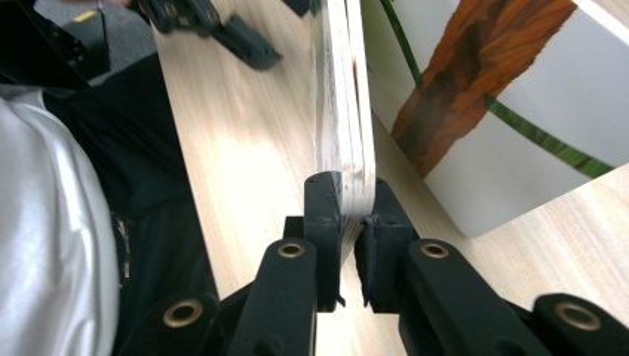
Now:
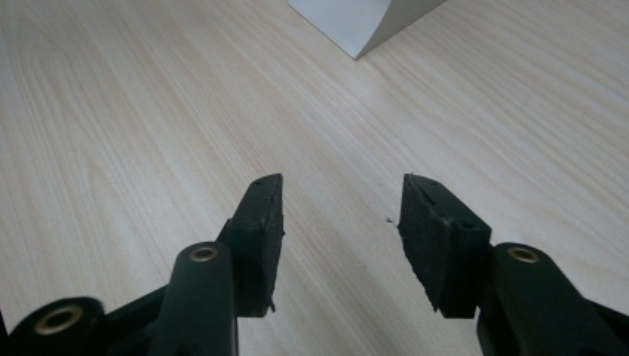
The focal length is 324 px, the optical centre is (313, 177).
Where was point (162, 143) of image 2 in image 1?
[291, 57]
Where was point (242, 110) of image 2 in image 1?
hidden
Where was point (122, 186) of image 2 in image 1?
[259, 86]
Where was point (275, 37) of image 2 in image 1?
out of view
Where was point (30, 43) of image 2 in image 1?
out of view
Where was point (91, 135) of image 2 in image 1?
hidden
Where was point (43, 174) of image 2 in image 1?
[208, 70]
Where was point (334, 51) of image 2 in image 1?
out of view
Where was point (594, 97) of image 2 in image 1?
out of view
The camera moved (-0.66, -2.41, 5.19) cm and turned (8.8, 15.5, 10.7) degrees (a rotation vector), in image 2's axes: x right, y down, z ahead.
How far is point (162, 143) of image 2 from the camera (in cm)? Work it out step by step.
In image 1: (291, 57)
Lens distortion: small
With the camera's turn undone = (291, 57) rotated by (-8.8, -15.5, -10.7) degrees = (184, 120)
Disparity in y = 120 - 143 = -23 px
Pixels from centre = 120 - 177 = -57 px
Depth = (focal length * move down - pixels from centre * move ahead) / disparity = (324 * (-2.41) - (-57) * 5.19) / (-23) = (-780.84 - (-295.83)) / (-23) = -485.01 / (-23) = 21.1 cm
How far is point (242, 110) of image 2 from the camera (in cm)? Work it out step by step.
In image 1: hidden, so can't triangulate
Depth: about 21.2 cm
